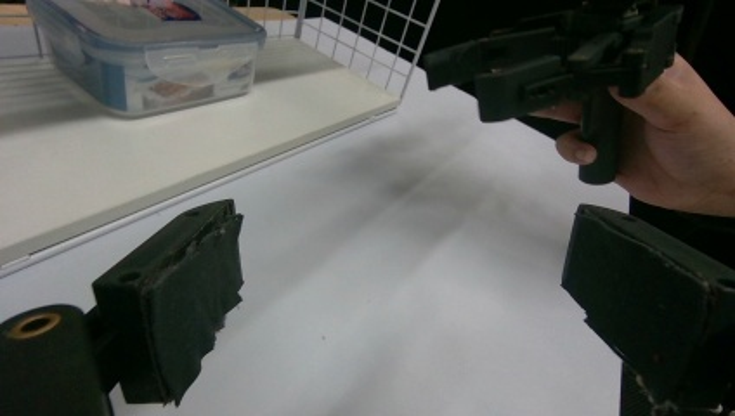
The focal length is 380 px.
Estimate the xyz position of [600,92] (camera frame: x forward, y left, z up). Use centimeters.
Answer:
(22.9, -14.3, 7.1)

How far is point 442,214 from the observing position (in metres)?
0.290

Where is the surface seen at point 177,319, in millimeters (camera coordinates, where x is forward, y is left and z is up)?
(71, 36, -21)

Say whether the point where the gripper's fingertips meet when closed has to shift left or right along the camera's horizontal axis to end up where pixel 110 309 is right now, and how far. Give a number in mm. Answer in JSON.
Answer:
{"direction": "left", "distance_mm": 53}

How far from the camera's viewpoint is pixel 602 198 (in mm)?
404

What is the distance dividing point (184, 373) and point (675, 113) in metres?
0.255

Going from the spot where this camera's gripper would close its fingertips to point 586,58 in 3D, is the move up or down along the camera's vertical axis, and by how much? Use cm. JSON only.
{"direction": "up", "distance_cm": 7.7}

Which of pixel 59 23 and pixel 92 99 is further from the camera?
pixel 92 99

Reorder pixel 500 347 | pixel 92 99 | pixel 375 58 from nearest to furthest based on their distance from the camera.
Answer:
1. pixel 500 347
2. pixel 92 99
3. pixel 375 58

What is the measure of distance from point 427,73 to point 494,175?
152 millimetres

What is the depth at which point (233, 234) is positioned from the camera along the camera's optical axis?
9.3 centimetres

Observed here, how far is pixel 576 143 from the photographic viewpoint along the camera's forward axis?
25.2cm

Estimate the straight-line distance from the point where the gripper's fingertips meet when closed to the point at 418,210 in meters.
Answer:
0.173

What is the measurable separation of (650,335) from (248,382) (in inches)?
5.58

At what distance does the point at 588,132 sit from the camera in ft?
0.804

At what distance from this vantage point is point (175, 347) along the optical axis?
0.070 meters

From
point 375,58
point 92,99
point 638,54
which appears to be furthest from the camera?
point 375,58

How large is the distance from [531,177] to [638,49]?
22.9cm

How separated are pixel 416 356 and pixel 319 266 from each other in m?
0.071

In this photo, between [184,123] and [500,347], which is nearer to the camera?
[500,347]

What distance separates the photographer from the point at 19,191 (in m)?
0.173

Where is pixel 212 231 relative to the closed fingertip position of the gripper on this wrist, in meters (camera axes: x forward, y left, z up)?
(-0.028, 0.045, 0.002)

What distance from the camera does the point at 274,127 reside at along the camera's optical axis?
28.4 centimetres

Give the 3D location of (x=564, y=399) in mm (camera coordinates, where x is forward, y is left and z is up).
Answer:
(195, -103, -100)

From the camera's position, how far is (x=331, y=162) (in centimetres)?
29.8

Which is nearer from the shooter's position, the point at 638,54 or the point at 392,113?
the point at 638,54

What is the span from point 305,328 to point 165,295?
0.401ft
